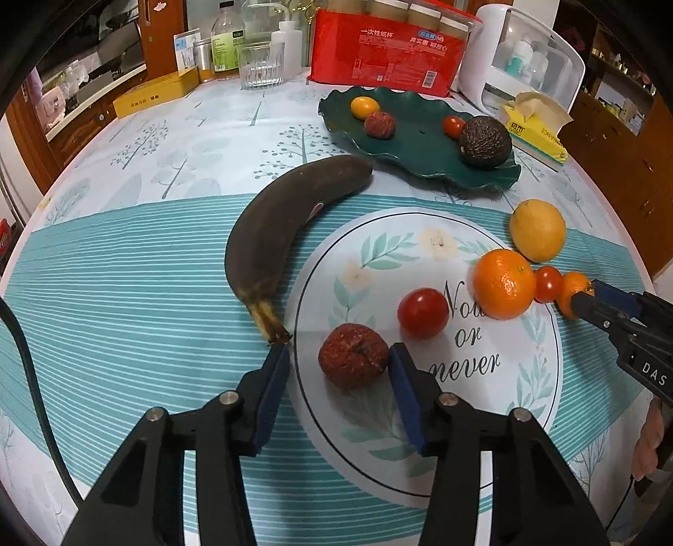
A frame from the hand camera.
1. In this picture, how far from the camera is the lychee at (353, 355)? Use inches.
Around 4.2 inches.
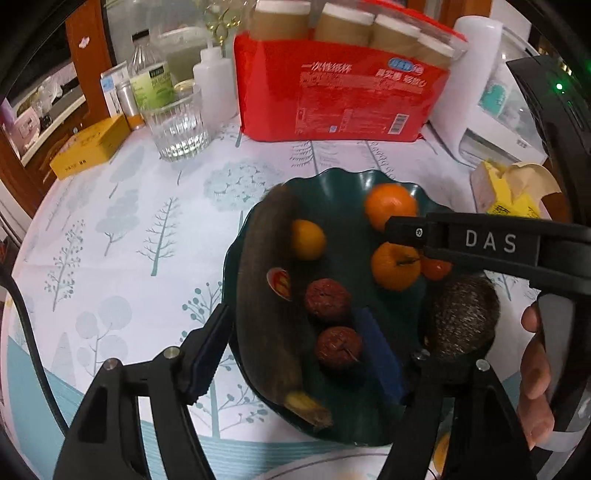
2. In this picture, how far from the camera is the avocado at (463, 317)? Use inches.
Around 4.6 inches.
